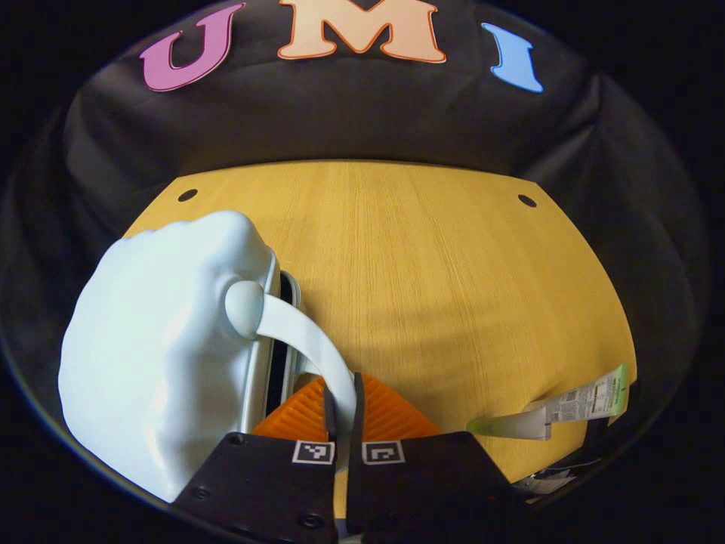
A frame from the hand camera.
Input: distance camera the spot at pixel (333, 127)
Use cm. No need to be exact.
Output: I'd estimate 45 cm.
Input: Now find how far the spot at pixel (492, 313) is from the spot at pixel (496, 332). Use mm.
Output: They're about 30 mm apart.
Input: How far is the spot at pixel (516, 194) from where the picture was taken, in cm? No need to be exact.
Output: Looks like 51 cm.
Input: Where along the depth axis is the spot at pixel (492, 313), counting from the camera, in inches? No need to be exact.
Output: The camera is 11 in from the spot at pixel (492, 313).
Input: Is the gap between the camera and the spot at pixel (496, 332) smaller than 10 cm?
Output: No.
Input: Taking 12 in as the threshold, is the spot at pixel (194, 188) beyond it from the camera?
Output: Yes.
